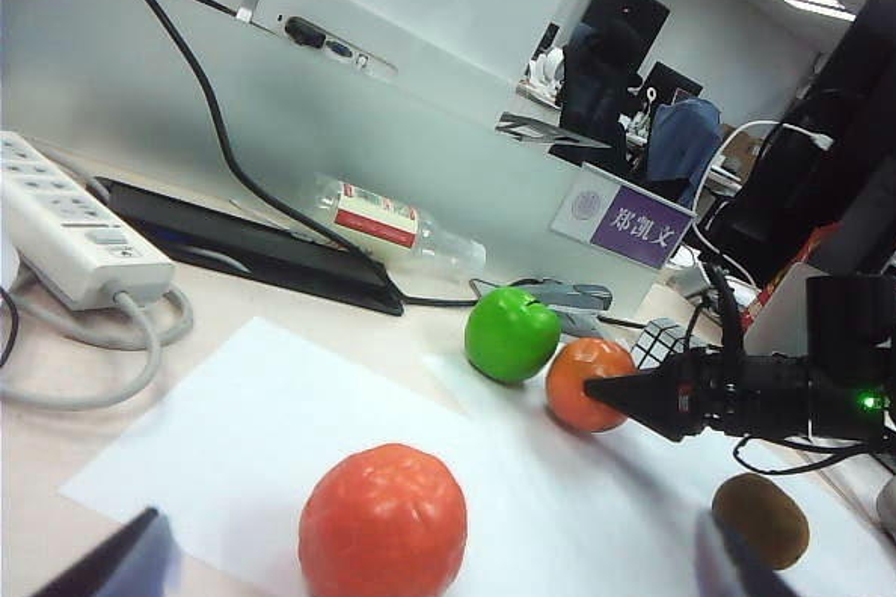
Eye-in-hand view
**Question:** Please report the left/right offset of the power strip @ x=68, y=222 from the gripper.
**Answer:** left by 10.0 inches

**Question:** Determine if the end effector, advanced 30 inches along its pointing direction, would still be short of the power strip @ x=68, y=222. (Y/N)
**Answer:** N

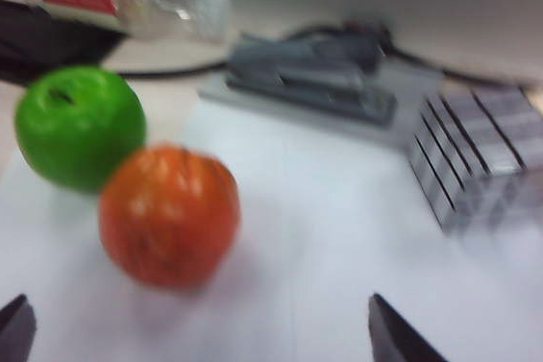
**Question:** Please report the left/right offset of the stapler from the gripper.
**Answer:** right by 2.4 inches

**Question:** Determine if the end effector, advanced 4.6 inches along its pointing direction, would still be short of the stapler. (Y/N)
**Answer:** Y

